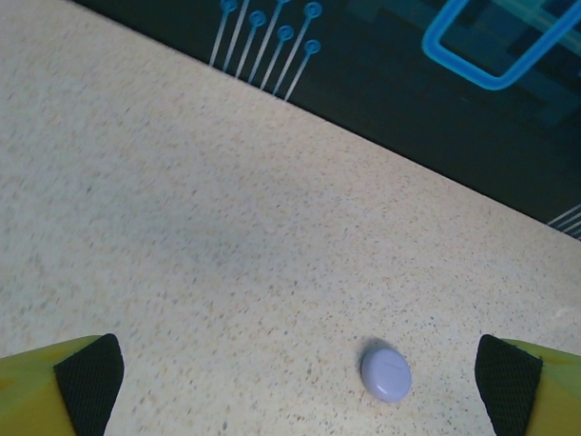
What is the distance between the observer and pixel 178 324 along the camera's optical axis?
1.000 feet

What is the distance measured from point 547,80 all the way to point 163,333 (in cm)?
51.7

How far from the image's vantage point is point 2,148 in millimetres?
325

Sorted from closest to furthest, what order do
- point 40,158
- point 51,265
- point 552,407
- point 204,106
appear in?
point 552,407 → point 51,265 → point 40,158 → point 204,106

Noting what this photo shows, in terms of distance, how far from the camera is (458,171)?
57.8cm

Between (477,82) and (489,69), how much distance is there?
0.019 m

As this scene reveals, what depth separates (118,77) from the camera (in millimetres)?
422

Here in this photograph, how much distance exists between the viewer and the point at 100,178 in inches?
13.65

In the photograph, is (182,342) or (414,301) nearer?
(182,342)

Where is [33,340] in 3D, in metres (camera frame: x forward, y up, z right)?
(0.260, -0.086, -0.182)

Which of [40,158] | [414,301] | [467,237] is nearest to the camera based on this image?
[40,158]

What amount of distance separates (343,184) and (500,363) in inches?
15.86

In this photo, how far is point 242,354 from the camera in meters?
0.312

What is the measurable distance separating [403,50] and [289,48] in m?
0.141

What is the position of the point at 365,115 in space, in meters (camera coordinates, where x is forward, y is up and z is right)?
(0.527, 0.146, 0.107)

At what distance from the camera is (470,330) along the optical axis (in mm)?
430

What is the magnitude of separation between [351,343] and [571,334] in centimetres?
36.0

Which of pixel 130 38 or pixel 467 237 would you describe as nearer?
pixel 130 38

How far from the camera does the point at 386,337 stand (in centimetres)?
37.9

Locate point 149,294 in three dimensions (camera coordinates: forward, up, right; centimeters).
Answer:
(30.8, -6.4, -11.7)

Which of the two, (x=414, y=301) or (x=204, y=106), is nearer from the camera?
(x=414, y=301)

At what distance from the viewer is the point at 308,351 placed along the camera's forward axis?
0.337 m

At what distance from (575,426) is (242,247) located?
0.322 metres
